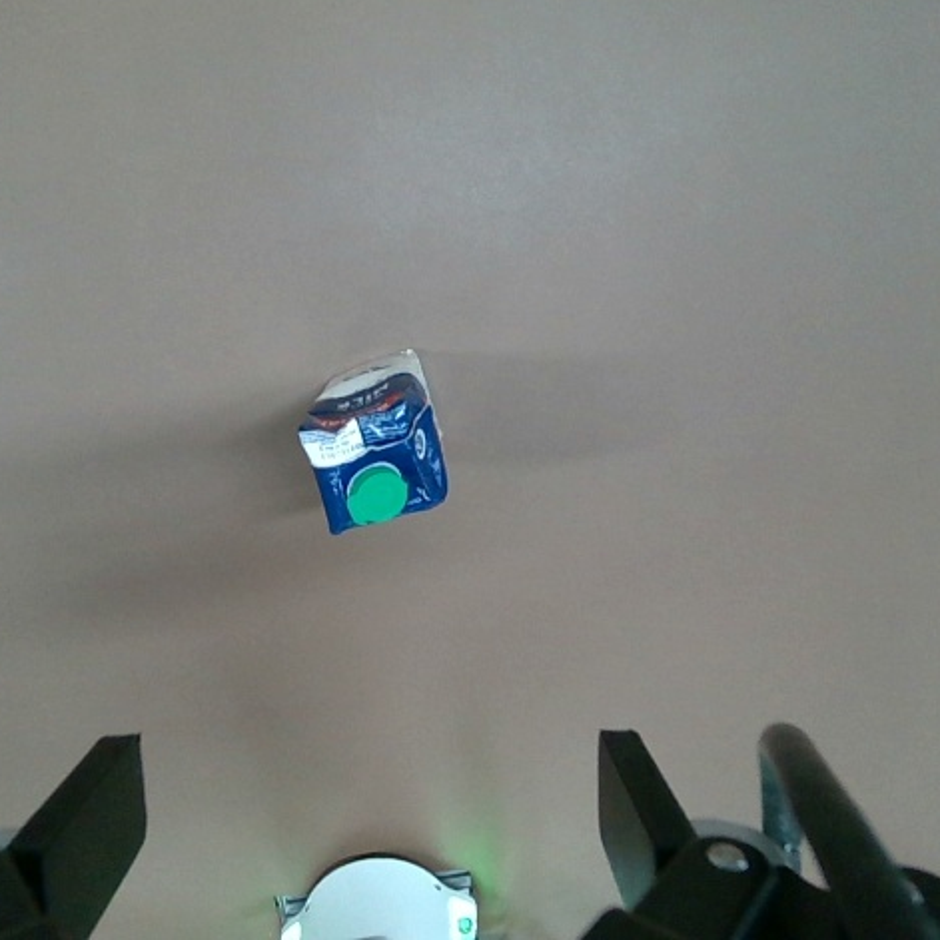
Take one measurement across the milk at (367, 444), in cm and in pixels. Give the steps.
Physical size ≈ 7.9 cm
Endpoints: (311, 462), (437, 423)
Apparent size = √((437 - 311)² + (462 - 423)²) = 132 px
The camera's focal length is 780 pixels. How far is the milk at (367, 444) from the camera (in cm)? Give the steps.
Depth = focal length · physical size / apparent size = 780 · 7.9 / 132 = 46.7 cm
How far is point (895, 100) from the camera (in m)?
0.580
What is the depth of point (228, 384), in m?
0.612
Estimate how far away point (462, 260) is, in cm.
59.6
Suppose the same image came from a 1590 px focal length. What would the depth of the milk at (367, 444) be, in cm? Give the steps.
Depth = focal length · physical size / apparent size = 1590 · 7.9 / 132 = 95.2 cm
